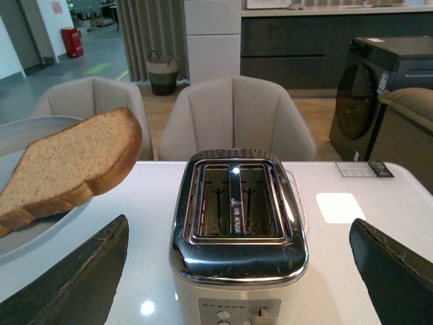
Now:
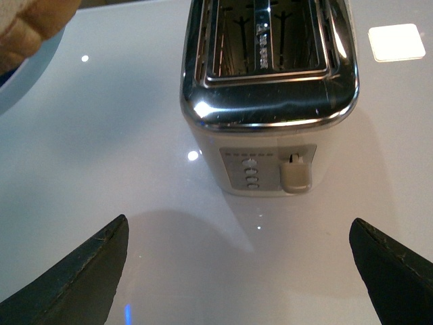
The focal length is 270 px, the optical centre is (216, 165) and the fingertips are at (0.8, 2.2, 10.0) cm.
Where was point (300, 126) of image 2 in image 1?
[267, 282]
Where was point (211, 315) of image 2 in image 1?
out of view
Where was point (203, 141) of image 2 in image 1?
[184, 291]
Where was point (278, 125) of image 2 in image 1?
[249, 280]
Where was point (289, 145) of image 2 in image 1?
[258, 299]
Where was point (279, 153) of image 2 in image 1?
[250, 306]
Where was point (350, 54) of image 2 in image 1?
[299, 228]
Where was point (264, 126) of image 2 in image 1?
[237, 281]
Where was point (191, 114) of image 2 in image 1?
[177, 265]
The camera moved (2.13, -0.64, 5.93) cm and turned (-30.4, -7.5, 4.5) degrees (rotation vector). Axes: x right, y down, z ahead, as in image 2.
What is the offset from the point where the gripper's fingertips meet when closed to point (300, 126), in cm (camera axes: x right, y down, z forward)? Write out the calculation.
Same point in image 1: (267, 282)
Lens distortion: small
Corrected for the turn = (267, 282) rotated by (30.4, 7.5, -4.5) degrees = (303, 128)
Parallax in x = 303 - 300 = 3 px, too small to triangulate
Estimated depth ≈ 20.1 cm
Right of the camera = (x - centre x) × depth / focal length = (300 - 216) × 20.1 / 270 = 6.3 cm
Down from the camera = (y - centre y) × depth / focal length = (126 - 165) × 20.1 / 270 = -2.9 cm
From the fingertips = (right, down, depth) - fingertips = (6.3, -2.9, 20.1) - (0.8, 2.2, 10.0) = (5.5, -5.1, 10.1) cm
Would the fingertips close on that exact spot? no
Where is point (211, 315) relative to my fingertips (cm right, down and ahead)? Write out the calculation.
Same point in image 1: out of view, so can't triangulate
Estimated depth ≈ 31.9 cm
Right of the camera = (x - centre x) × depth / focal length = (211 - 216) × 31.9 / 270 = -0.6 cm
Down from the camera = (y - centre y) × depth / focal length = (315 - 165) × 31.9 / 270 = 17.7 cm
From the fingertips = (right, down, depth) - fingertips = (-0.6, 17.7, 31.9) - (0.8, 2.2, 10.0) = (-1.4, 15.5, 21.9) cm
Would the fingertips close on that exact spot? no
